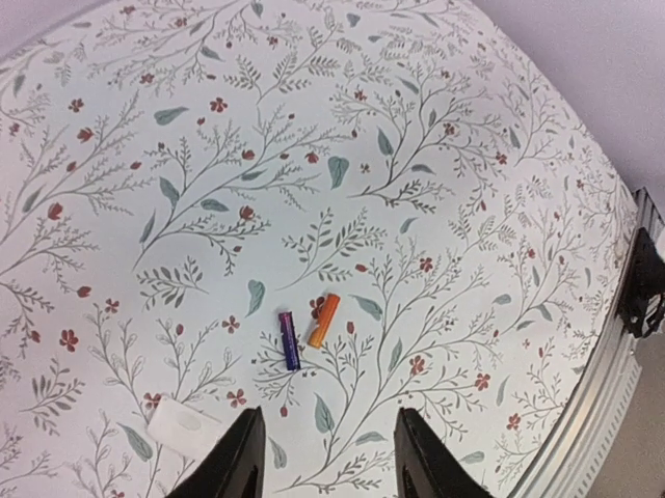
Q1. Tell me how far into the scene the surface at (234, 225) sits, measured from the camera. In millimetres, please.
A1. 270

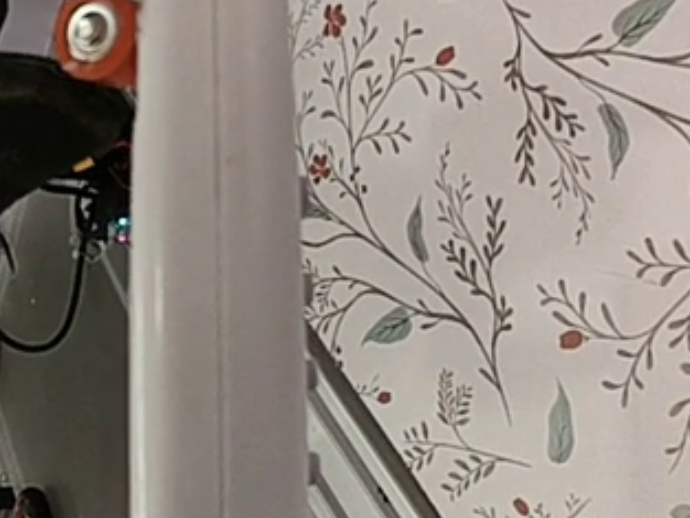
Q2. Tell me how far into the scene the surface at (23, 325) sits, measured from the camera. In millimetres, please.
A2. 747

